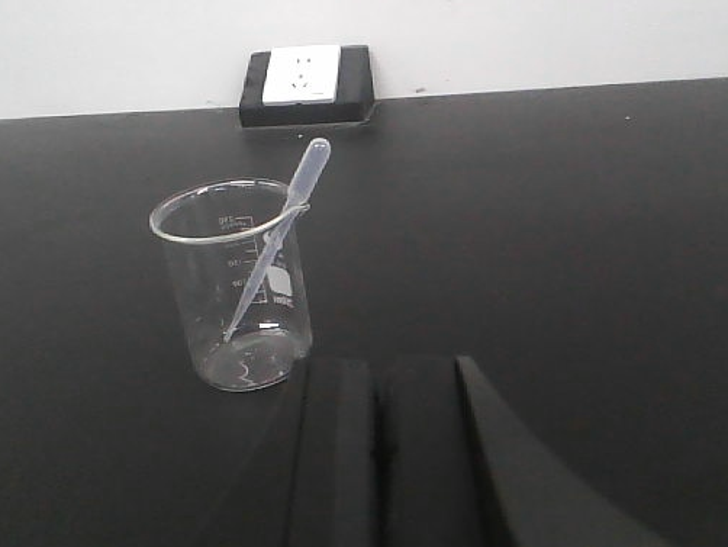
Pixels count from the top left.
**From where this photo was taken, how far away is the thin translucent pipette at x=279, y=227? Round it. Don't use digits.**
fourteen inches

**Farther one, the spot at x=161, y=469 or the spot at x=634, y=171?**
the spot at x=634, y=171

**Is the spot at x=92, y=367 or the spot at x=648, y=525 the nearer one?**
the spot at x=648, y=525

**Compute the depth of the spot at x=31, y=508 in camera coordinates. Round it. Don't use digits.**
thirteen inches

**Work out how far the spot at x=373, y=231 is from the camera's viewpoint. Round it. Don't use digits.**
twenty-one inches

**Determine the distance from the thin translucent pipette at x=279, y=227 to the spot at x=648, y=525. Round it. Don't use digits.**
eight inches

